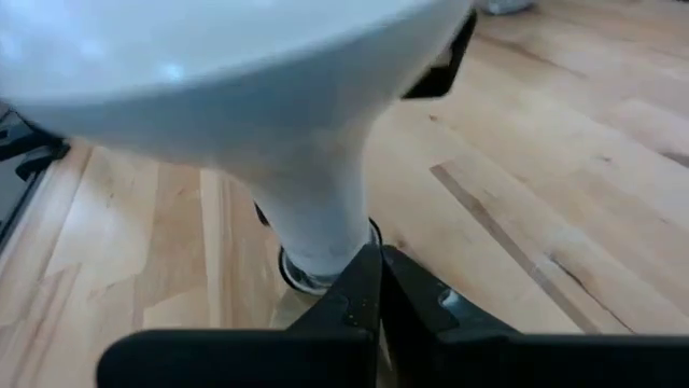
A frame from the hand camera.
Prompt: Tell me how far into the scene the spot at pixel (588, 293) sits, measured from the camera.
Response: 17.5 cm

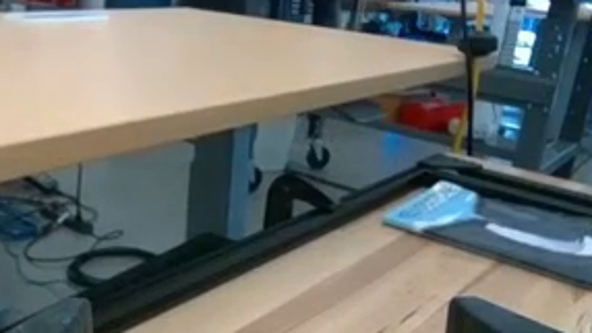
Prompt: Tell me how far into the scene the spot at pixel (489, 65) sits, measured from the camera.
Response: 116.9 cm

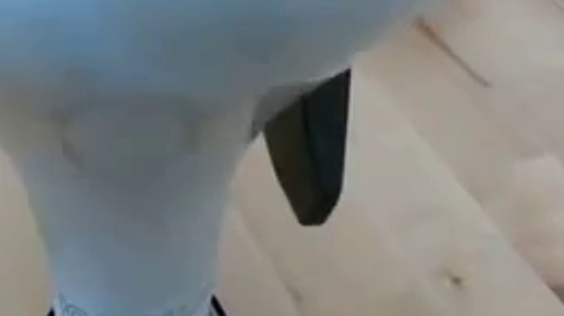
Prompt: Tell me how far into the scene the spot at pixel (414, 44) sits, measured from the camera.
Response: 36.4 cm

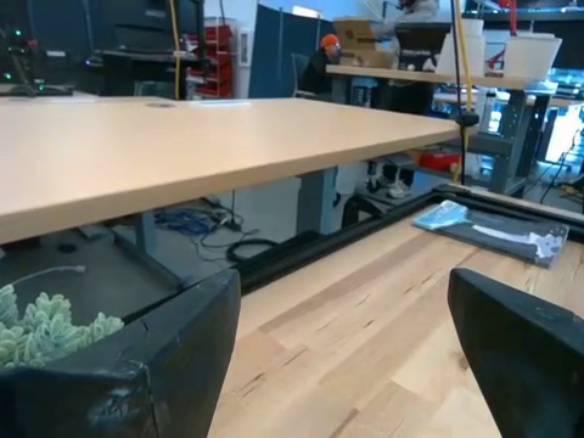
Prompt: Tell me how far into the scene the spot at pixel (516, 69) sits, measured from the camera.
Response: 202.0 cm

